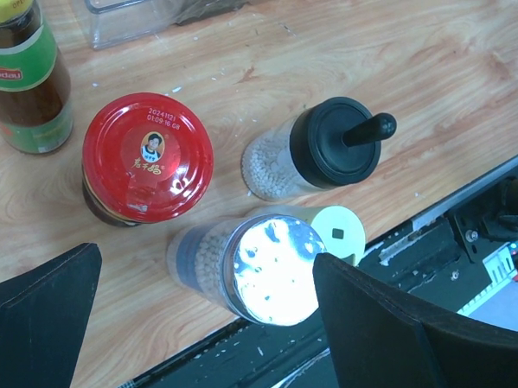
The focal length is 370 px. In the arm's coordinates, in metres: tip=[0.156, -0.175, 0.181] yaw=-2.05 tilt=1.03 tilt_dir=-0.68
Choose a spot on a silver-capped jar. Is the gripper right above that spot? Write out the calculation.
Silver-capped jar: at (241, 260)
Where the gripper would land: (141, 254)
Error right in the image ≈ 0.027 m
Error up in the image ≈ -0.002 m
Image right, in the arm's axes = (cos(yaw), sin(yaw)) = (cos(-2.05), sin(-2.05)) = (-0.461, -0.887)
Image up, in the arm's axes = (-sin(yaw), cos(yaw)) = (0.887, -0.461)
Move = error right × image right + error up × image up = 0.027 × (-0.461, -0.887) + (-0.002) × (0.887, -0.461) = (-0.014, -0.023) m
Target = tip + move = (0.156, -0.175) + (-0.014, -0.023) = (0.142, -0.198) m
Length of the move = √((-0.014)² + (-0.023)²) = 0.027 m
Lined up (within 0.02 m)? 0.027 ≥ 0.02, so no
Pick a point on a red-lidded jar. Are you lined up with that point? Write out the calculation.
Red-lidded jar: at (147, 148)
Where the gripper would land: (141, 254)
Error right in the image ≈ -0.019 m
Error up in the image ≈ 0.052 m
Image right, in the arm's axes = (cos(yaw), sin(yaw)) = (cos(-2.05), sin(-2.05)) = (-0.461, -0.887)
Image up, in the arm's axes = (-sin(yaw), cos(yaw)) = (0.887, -0.461)
Move = error right × image right + error up × image up = -0.019 × (-0.461, -0.887) + 0.052 × (0.887, -0.461) = (0.055, -0.007) m
Target = tip + move = (0.156, -0.175) + (0.055, -0.007) = (0.211, -0.182) m
Length of the move = √(0.055² + (-0.007)²) = 0.055 m
Lined up (within 0.02 m)? 0.055 ≥ 0.02, so no
